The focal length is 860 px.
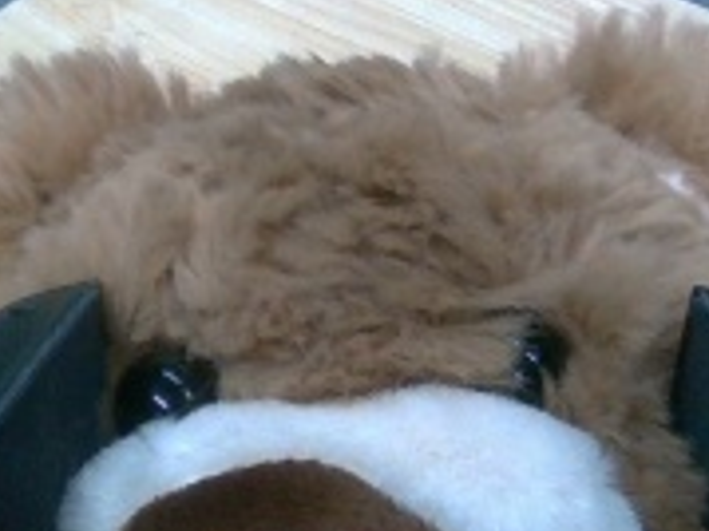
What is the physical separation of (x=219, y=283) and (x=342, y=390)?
0.019m

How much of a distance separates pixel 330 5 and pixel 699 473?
40.3 centimetres

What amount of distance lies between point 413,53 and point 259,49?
0.078 m

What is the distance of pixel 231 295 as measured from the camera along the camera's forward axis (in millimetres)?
96

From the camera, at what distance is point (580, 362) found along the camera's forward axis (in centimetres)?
9.8

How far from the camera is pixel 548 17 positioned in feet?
1.473

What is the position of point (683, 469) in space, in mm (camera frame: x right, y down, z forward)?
(36, 22, 95)

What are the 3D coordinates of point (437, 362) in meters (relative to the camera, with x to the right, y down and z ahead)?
(0.009, 0.011, 0.094)

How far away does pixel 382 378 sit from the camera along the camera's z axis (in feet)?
0.306

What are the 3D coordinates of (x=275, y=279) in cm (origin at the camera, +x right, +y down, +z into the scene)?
(-0.9, 0.2, 9.7)

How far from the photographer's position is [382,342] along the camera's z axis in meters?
0.095

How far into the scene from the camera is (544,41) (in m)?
0.438

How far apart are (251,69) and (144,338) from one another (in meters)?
0.352

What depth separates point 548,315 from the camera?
9.9cm

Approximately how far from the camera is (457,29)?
1.463 ft

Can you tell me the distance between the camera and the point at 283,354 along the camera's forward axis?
3.71 inches
